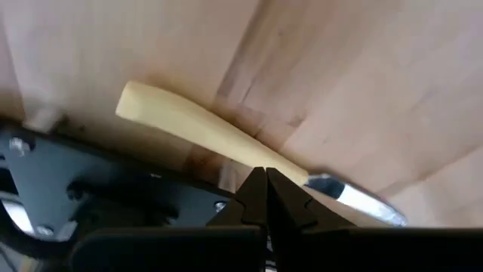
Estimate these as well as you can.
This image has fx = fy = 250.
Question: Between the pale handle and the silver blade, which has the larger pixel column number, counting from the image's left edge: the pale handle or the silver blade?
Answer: The silver blade.

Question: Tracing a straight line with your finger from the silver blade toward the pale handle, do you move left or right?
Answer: Left.

